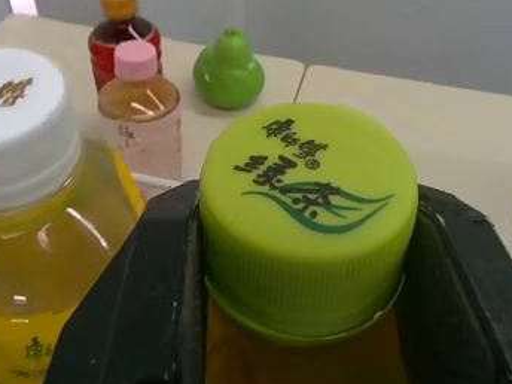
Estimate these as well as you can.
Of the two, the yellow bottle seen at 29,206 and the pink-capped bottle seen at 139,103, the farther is the pink-capped bottle.
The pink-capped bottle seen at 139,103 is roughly 0.057 m across.
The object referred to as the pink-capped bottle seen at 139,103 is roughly 0.104 m long.
